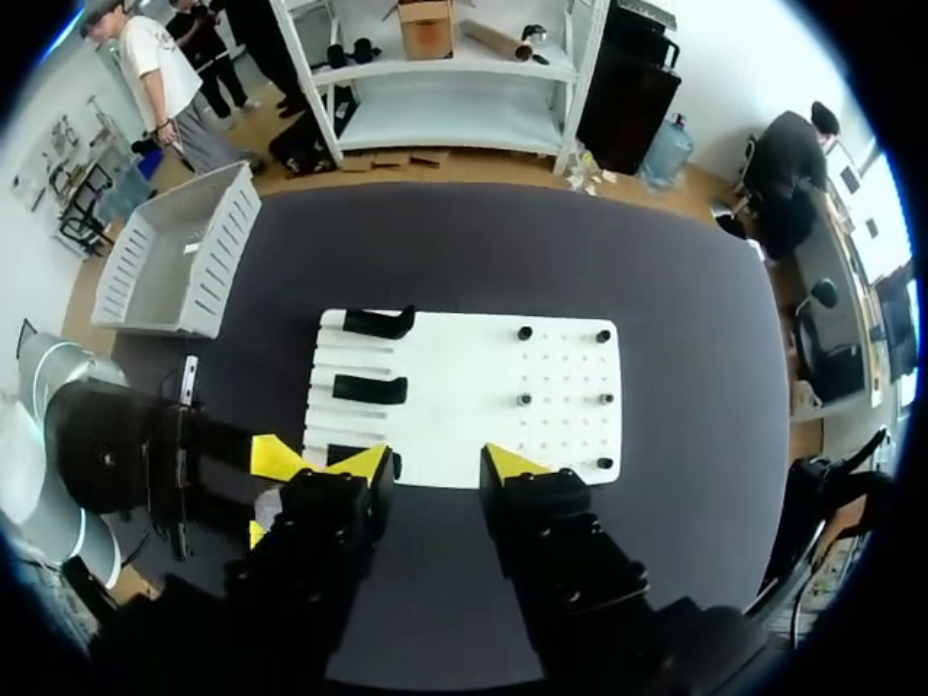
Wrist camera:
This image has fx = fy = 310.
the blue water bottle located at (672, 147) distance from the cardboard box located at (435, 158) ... 121.8 cm
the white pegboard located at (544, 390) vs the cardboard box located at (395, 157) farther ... The cardboard box
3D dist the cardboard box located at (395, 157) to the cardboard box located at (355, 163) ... 20.5 cm
